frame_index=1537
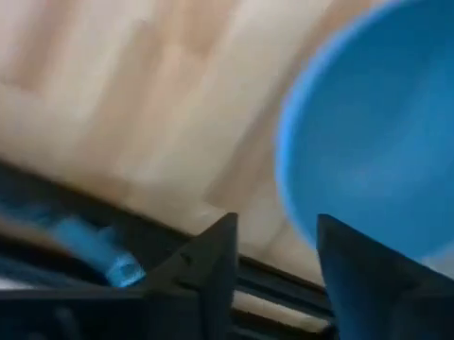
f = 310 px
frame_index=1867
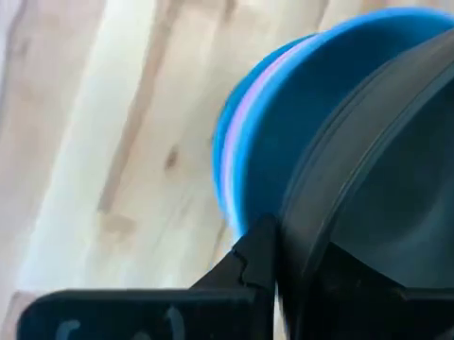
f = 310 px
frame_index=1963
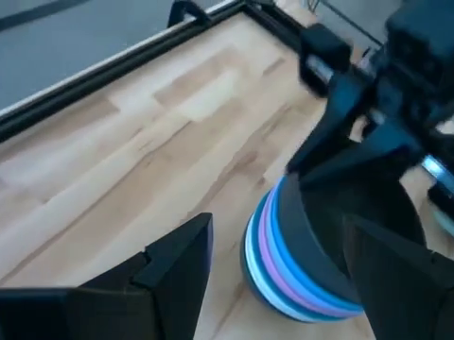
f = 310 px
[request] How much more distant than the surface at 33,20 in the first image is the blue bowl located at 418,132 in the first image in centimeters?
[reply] About 4.1 centimetres.
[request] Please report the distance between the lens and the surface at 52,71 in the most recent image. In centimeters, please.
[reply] About 173.7 centimetres.
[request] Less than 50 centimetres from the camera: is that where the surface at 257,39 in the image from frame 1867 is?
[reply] Yes.
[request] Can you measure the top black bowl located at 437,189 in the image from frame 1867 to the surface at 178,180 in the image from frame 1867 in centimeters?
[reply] About 22.5 centimetres.
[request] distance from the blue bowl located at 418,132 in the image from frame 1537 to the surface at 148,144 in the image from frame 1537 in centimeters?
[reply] About 20.5 centimetres.
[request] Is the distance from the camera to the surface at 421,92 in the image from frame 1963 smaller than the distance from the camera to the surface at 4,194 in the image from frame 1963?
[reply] Yes.
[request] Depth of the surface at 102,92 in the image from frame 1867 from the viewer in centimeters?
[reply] About 27.7 centimetres.
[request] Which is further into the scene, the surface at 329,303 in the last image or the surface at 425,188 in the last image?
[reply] The surface at 425,188 in the last image.
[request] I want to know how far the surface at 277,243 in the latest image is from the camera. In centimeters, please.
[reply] About 27.4 centimetres.
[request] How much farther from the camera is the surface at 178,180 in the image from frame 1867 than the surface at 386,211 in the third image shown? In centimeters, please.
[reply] 4.8 centimetres.
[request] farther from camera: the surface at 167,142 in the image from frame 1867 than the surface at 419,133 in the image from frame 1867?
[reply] Yes.
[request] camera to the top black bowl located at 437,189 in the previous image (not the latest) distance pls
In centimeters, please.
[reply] About 12.4 centimetres.
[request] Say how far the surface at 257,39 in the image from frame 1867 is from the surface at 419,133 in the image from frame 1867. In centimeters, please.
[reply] About 20.9 centimetres.
